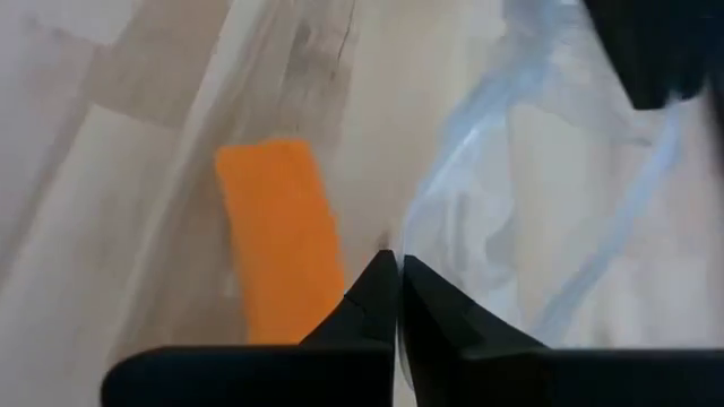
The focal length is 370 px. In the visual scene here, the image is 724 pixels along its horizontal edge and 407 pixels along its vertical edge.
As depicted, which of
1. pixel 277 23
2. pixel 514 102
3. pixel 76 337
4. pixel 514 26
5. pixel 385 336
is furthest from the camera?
pixel 514 26

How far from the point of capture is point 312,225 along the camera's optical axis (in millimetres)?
204

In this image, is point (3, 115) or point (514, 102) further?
point (514, 102)

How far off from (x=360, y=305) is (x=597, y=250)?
30.0 centimetres

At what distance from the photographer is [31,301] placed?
0.15 metres

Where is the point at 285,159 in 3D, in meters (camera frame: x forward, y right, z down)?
(0.212, -0.046, -0.026)

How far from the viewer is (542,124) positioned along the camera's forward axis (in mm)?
318

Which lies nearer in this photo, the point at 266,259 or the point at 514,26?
the point at 266,259

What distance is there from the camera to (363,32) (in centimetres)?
26.8

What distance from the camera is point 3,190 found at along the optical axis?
6.33 inches

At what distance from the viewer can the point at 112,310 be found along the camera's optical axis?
0.537 feet

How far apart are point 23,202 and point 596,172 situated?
399 mm

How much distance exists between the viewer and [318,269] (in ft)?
0.64

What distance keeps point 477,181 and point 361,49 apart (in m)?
0.13

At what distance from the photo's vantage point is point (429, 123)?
268mm

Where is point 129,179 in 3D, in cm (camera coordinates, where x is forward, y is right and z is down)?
(18.1, -11.8, -1.3)

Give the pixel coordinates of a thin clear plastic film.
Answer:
(532, 170)

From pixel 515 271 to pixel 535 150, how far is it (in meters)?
0.11
